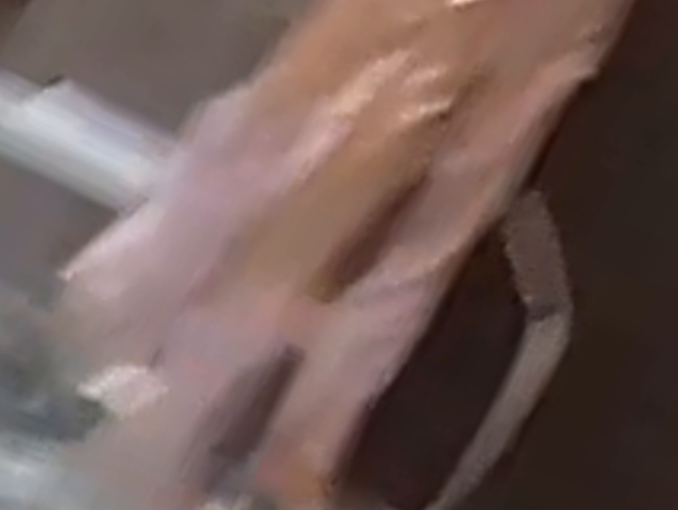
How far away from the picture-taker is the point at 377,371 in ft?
3.125

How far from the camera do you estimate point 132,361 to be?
0.787 meters

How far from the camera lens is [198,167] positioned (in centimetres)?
78.2

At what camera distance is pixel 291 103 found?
0.821 meters

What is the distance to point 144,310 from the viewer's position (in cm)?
78.4

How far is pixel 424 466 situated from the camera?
1.089 m

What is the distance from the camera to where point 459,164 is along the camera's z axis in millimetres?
965

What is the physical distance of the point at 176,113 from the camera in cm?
95.8

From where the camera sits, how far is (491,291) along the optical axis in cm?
103.2
